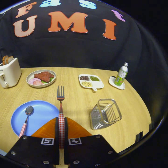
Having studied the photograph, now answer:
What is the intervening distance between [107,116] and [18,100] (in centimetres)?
42.4

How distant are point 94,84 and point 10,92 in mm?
511

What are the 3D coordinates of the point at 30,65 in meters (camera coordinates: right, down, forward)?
(-0.546, -0.237, 0.631)

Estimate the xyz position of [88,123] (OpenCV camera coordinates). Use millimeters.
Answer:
(28, 171, 261)

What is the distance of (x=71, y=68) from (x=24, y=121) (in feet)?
1.858

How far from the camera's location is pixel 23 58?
1.848 ft

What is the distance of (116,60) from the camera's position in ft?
2.469

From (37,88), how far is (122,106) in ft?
1.587

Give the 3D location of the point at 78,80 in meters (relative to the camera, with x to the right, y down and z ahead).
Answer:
(-0.032, -0.027, 0.500)

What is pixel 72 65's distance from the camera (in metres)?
0.708

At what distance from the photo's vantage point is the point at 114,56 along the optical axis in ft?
2.345

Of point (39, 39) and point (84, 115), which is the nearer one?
point (84, 115)

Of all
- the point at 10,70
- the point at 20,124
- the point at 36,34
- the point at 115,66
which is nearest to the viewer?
the point at 20,124

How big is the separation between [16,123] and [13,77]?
31.7cm

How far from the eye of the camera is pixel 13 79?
1.006ft

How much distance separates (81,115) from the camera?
283mm

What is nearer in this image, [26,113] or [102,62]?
[26,113]

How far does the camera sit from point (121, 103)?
15.06 inches

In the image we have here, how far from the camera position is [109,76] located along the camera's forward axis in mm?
638

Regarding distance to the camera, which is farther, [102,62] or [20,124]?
[102,62]

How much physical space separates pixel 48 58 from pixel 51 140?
2.377 feet

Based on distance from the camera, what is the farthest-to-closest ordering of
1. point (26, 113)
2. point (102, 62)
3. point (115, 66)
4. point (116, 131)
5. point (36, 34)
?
point (115, 66) → point (102, 62) → point (36, 34) → point (116, 131) → point (26, 113)

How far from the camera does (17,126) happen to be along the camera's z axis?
0.509ft
